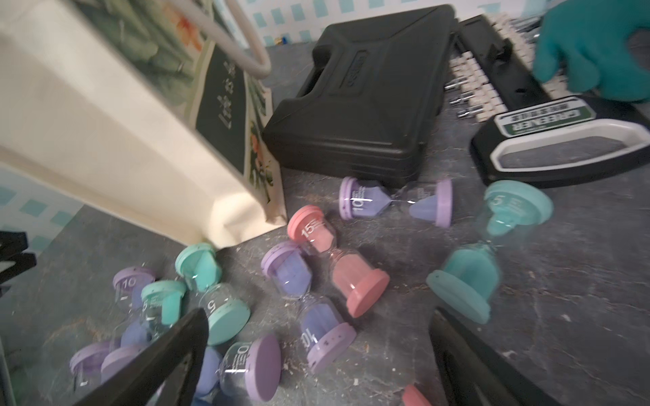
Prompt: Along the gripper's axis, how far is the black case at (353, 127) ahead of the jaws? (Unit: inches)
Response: ~7.1 inches

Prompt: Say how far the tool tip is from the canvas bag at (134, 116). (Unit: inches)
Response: ~7.6 inches

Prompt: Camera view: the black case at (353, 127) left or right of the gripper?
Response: right

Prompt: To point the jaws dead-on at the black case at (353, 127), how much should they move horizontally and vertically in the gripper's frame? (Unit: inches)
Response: 1.3 inches right / 1.7 inches up

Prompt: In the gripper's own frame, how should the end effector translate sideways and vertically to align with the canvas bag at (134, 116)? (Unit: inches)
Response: 5.6 inches left / 2.4 inches up

